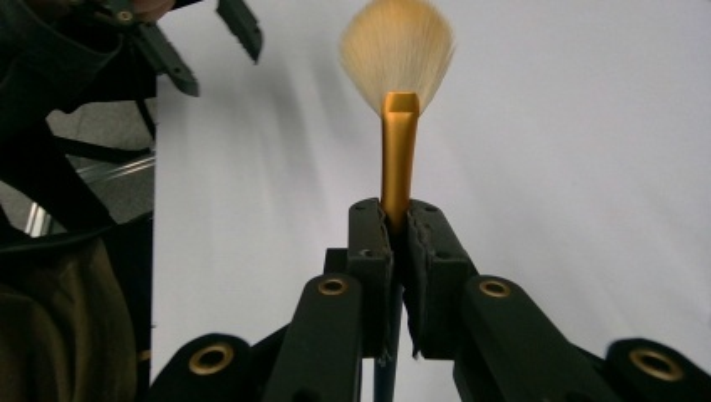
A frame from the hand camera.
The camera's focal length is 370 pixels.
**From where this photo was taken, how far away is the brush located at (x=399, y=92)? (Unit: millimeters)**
86 millimeters.

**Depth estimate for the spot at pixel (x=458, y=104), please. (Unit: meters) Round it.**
0.30 meters.

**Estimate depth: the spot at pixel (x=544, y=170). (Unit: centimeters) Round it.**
25 centimeters.

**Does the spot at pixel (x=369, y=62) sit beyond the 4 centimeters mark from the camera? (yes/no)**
Yes.

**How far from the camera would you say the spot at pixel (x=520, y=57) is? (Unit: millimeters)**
316 millimeters.

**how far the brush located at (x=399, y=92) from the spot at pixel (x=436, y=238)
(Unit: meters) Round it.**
0.04 meters.

